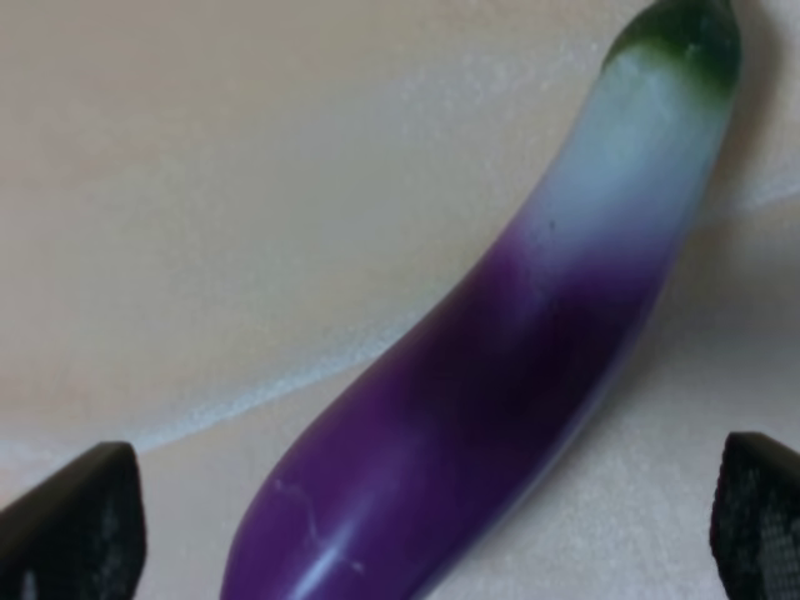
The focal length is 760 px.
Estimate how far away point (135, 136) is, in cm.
21.8
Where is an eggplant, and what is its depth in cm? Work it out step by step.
Location: (500, 363)
Edges: (456, 285), (597, 397)
Apparent span = sqrt((597 - 456)**2 + (397 - 285)**2) = 180 px
Actual span ~ 4.0 cm
Distance from the camera = focal length * actual span / apparent span = 760 * 4.0 / 180 = 16.9 cm
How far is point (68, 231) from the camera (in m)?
0.23
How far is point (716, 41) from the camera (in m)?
0.16
